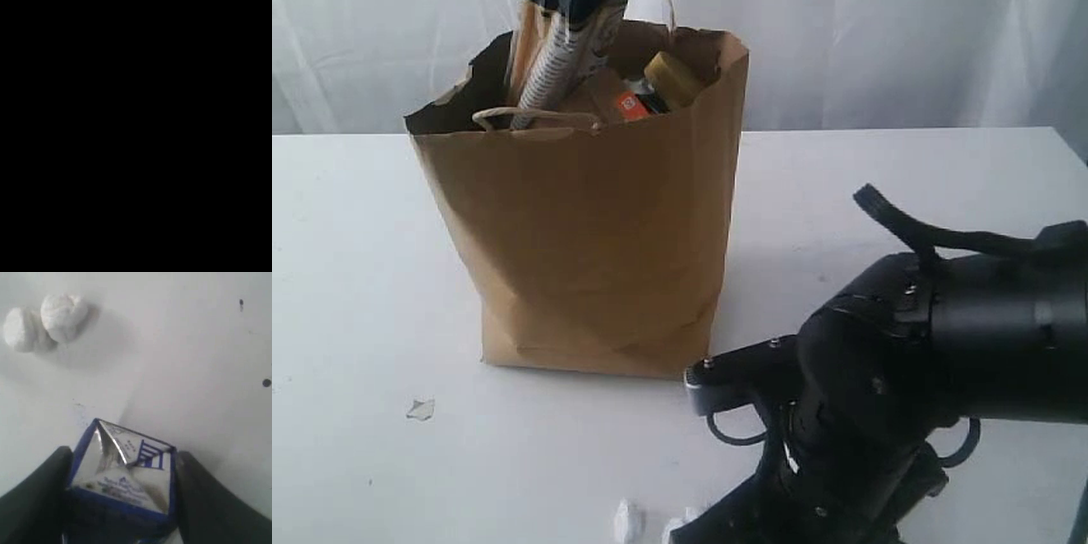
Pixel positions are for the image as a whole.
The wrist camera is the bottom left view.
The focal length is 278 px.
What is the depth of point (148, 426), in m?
0.154
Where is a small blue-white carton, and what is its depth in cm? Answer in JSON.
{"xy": [124, 483], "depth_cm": 9.7}
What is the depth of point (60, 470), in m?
0.096
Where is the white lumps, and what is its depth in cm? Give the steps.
Location: (46, 320)
Edge pixels: (65, 294), (65, 343)
Span in pixels = 343 - 294 = 49 px
Physical span: about 2.4 cm
Depth = focal length * physical span / span in pixels = 278 * 2.4 / 49 = 13.6 cm
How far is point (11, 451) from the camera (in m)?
0.166
